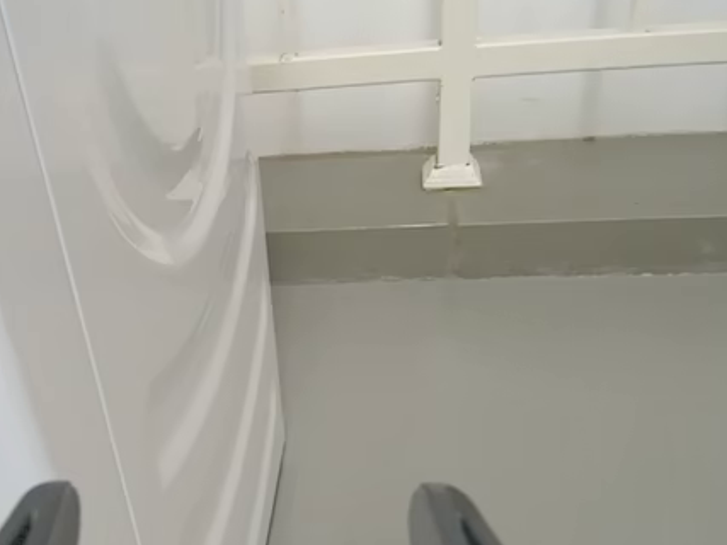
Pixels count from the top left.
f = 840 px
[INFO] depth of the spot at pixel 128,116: 36.9 centimetres.
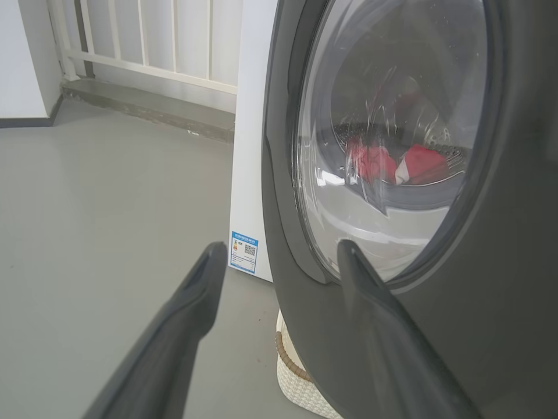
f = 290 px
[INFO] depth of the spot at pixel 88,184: 102.5 centimetres.
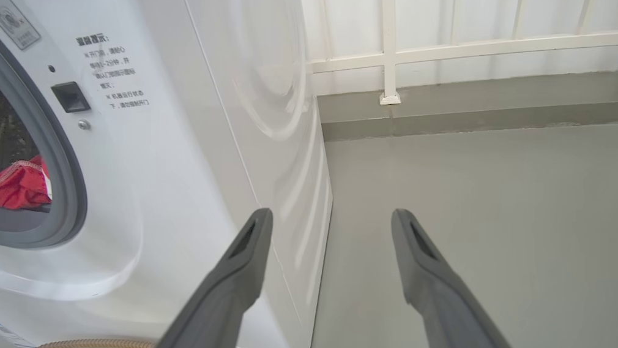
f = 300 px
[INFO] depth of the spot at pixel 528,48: 101.1 centimetres.
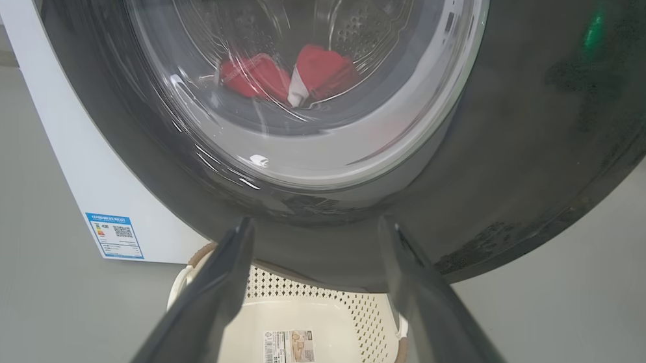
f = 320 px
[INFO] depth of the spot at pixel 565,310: 68.0 centimetres.
